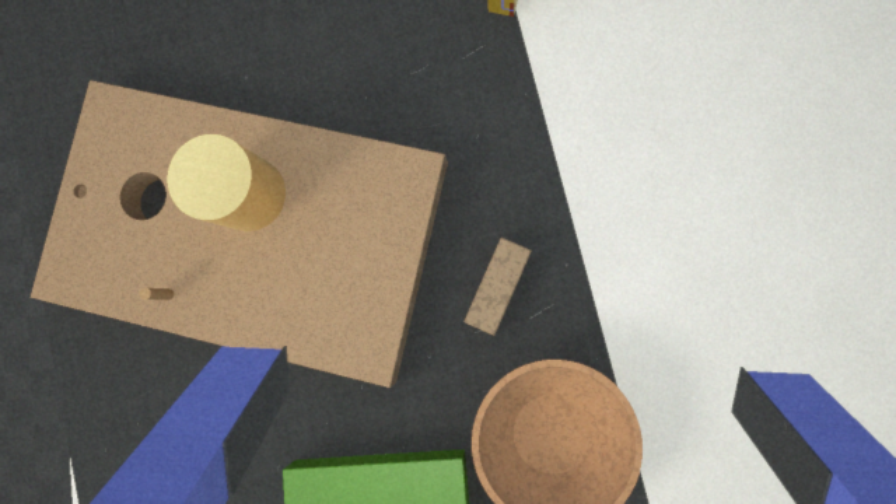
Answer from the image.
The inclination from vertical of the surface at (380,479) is 90 deg.
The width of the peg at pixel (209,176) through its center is 42 mm.
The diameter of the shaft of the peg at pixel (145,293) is 6 mm.
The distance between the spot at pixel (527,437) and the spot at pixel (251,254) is 184 mm.
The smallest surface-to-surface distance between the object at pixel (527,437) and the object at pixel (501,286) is 24 mm.
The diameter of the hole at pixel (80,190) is 8 mm.
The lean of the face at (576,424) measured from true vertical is 90 deg.
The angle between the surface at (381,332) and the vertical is 90 deg.
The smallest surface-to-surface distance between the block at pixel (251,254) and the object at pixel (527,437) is 49 mm.
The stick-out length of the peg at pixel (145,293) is 23 mm.
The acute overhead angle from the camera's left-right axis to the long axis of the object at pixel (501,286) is 66 deg.
